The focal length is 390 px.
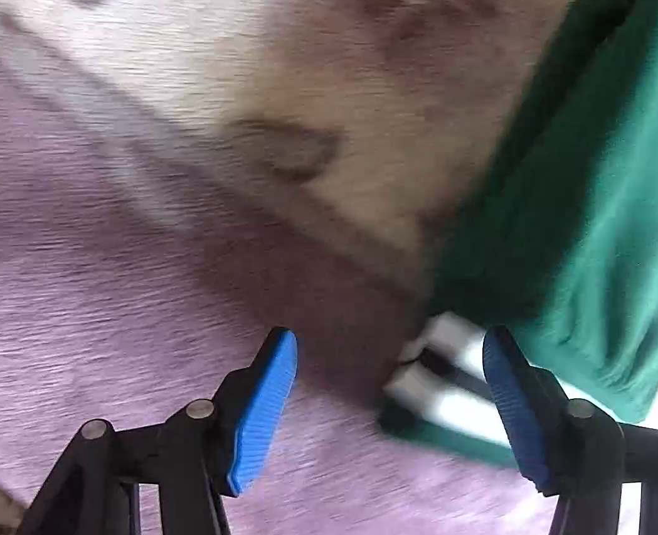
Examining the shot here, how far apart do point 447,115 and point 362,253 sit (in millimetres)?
69

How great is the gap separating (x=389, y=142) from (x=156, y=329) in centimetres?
11.6

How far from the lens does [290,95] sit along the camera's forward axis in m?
0.13

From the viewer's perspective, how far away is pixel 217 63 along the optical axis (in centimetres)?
12.2

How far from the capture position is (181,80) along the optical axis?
0.12 meters

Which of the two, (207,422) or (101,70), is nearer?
(207,422)

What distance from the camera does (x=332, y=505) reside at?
0.17m

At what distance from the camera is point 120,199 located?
4.87 inches

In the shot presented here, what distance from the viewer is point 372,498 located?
17.5 centimetres

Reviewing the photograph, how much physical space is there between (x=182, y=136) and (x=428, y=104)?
97mm

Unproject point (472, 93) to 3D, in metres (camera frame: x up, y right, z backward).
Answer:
(0.076, 0.061, -0.147)

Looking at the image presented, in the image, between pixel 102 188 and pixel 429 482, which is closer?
pixel 102 188

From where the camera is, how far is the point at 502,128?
0.508 feet

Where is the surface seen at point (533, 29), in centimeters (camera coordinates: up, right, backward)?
(12.2, 10.2, -14.9)

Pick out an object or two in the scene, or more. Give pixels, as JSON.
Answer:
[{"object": "jacket", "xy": [623, 181]}]

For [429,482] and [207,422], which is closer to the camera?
[207,422]

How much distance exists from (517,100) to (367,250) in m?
0.10

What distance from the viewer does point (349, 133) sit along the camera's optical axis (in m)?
0.14
